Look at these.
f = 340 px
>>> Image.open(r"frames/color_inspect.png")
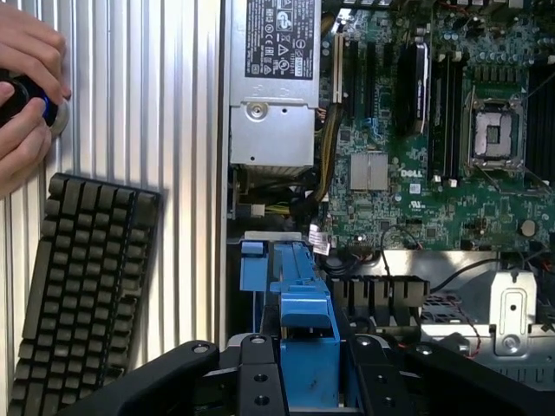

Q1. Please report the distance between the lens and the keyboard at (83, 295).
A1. 38.9 cm

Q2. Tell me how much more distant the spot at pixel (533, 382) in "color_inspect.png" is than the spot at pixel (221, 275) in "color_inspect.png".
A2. 9.4 cm

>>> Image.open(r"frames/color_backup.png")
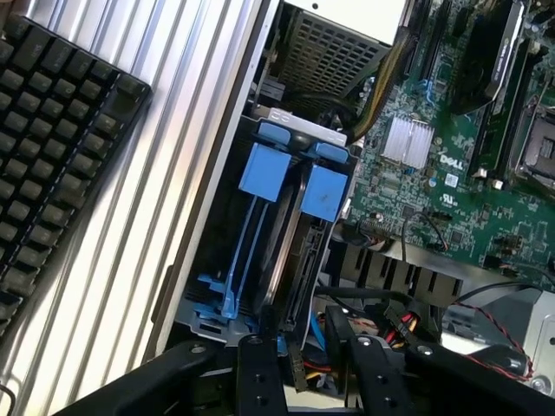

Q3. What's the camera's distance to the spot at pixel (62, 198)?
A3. 28.9 cm

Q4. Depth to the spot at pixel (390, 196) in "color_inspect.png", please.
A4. 41.4 cm

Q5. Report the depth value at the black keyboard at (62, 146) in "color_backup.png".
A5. 28.2 cm

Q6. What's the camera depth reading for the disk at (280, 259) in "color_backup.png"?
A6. 18.9 cm

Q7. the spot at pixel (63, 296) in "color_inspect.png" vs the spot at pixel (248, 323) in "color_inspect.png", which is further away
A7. the spot at pixel (63, 296) in "color_inspect.png"

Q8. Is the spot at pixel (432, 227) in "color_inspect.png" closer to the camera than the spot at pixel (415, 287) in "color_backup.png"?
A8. no

